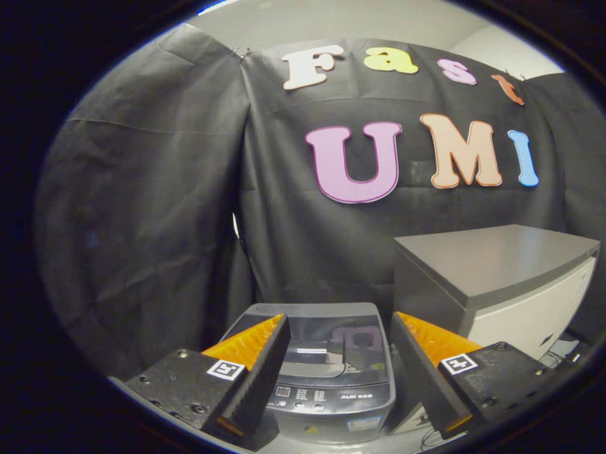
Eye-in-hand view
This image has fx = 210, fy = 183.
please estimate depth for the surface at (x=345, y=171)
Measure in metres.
Depth: 0.587 m.
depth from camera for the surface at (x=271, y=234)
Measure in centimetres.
It's 67.2 cm away.
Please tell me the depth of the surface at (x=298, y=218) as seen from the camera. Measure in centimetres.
64.5 cm.
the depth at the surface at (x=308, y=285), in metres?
Its depth is about 0.663 m.
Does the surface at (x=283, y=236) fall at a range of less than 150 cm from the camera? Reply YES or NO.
YES
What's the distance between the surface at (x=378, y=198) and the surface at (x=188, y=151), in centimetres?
Just about 56.9 cm.
